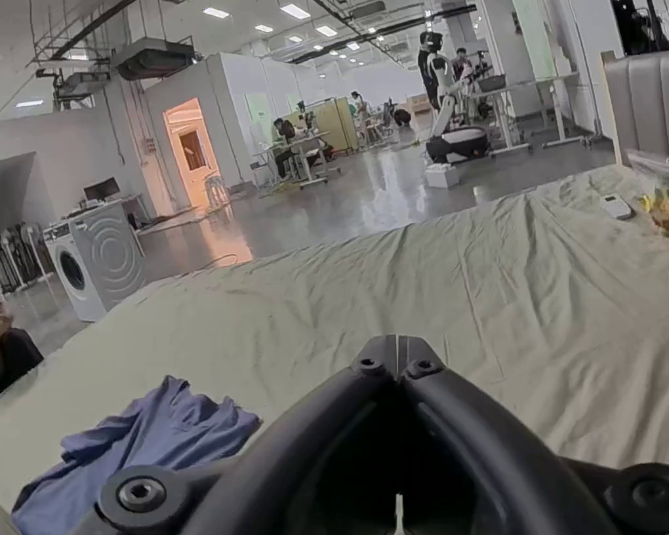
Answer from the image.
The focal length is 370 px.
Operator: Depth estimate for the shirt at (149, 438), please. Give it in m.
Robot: 0.60 m from the camera.
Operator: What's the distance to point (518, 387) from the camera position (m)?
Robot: Its depth is about 0.45 m.
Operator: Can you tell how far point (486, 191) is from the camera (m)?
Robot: 2.75 m.
